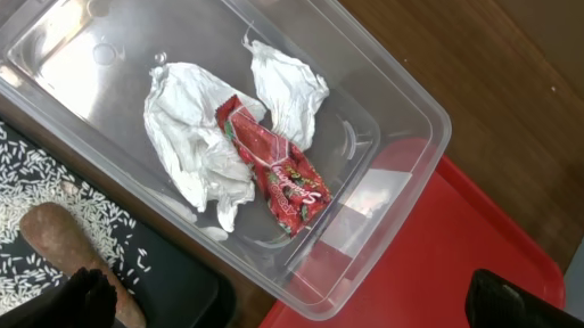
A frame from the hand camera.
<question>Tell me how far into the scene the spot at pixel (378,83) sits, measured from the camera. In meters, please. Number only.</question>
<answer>0.304</answer>
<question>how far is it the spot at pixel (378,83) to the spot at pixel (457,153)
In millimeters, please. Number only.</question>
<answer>168</answer>
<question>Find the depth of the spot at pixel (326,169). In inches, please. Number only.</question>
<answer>14.3</answer>
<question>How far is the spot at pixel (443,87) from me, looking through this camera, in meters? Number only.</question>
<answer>0.414</answer>
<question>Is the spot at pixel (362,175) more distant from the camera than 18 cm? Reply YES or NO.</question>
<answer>YES</answer>
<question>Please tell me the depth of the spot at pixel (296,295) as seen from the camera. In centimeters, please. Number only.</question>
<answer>26.9</answer>
